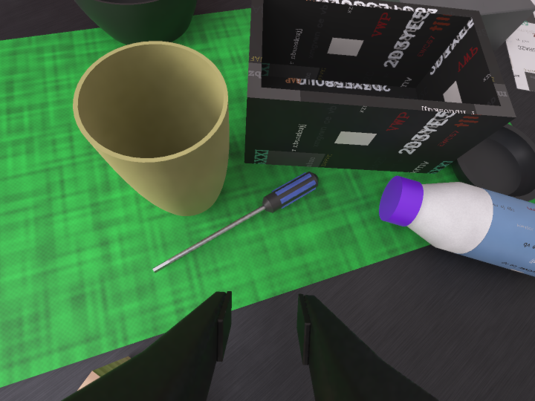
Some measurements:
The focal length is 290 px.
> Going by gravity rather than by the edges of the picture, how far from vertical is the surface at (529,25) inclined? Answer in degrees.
around 90°
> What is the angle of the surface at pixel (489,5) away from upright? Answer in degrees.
around 90°
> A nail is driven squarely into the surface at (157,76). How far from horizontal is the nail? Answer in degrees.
around 1°
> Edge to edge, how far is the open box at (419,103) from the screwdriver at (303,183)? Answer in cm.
around 0.8 cm
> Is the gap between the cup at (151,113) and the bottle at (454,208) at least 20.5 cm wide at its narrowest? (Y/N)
N
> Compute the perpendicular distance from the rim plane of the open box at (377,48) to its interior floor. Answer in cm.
around 6.3 cm
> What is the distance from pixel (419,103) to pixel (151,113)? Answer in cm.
around 14.6 cm
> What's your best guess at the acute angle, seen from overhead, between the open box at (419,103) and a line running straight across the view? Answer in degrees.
around 1°
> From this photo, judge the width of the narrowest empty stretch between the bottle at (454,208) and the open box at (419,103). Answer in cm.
around 1.7 cm
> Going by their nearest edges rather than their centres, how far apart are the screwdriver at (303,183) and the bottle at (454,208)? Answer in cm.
around 4.4 cm
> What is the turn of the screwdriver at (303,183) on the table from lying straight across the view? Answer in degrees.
around 33°
